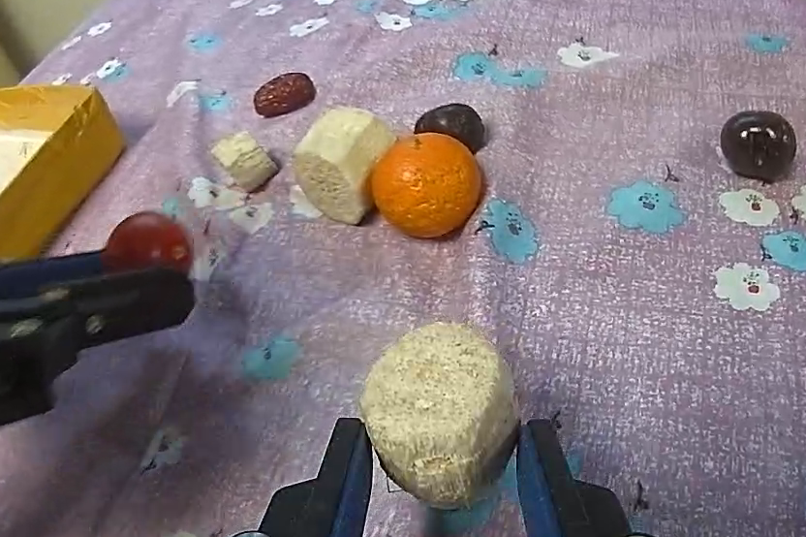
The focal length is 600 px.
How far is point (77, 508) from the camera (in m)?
0.161
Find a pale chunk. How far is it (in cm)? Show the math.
Location: (440, 411)
Edges: (382, 352), (501, 471)
Span in the image = sqrt((501 - 382)^2 + (471 - 352)^2) = 168 px
True span ≈ 3.4 cm
Distance from the camera = focal length * true span / span in the image = 600 * 3.4 / 168 = 12.1 cm
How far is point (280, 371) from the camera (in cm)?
17.9
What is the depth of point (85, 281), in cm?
14.0
